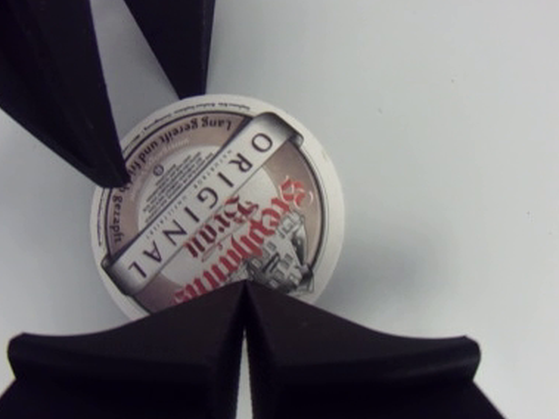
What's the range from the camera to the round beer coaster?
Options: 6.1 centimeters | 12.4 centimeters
12.4 centimeters
